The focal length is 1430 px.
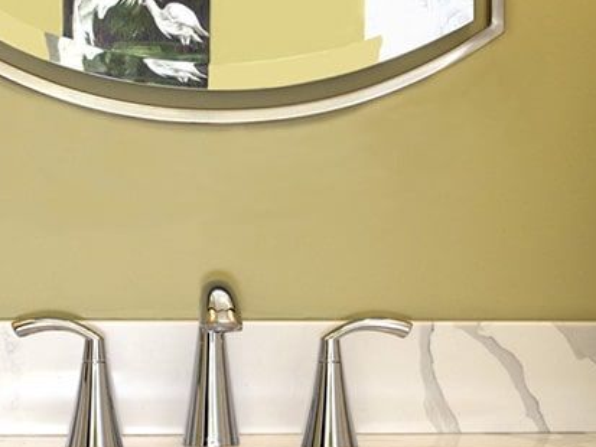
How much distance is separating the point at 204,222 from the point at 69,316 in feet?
0.56

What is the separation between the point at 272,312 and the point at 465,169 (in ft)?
0.83

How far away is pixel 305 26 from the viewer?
1489mm

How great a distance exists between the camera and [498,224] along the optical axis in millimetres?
1521

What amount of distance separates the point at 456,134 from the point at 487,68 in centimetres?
8

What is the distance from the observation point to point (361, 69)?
1501 mm

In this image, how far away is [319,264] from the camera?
1.50m

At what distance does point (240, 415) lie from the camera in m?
1.46

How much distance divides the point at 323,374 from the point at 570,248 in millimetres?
315

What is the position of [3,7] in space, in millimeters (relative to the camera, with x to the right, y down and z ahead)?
(-298, -218, 1451)

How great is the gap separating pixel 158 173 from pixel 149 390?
22 cm

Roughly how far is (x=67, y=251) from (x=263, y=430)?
27cm

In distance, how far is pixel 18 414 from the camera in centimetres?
144

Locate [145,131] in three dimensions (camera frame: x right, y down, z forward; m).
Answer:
(-0.16, -0.09, 1.48)

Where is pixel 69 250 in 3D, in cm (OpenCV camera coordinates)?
(-24, 3, 147)

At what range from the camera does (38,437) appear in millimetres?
1433

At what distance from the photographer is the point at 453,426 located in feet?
4.87

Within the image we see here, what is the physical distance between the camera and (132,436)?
144cm
